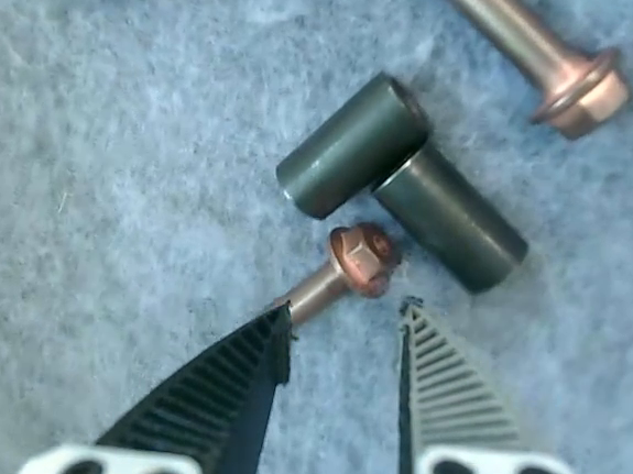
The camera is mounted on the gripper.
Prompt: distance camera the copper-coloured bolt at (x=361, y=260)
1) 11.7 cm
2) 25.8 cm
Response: 1

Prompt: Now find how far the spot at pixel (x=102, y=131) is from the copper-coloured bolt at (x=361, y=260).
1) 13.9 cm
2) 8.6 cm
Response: 2

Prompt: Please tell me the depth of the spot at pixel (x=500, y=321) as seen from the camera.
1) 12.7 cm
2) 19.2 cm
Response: 1

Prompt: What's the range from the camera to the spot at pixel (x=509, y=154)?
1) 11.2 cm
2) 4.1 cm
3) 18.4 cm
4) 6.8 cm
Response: 1

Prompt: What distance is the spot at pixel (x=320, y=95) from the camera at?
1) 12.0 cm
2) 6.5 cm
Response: 1

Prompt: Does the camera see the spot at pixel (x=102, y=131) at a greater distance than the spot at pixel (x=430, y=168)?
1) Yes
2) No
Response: 1

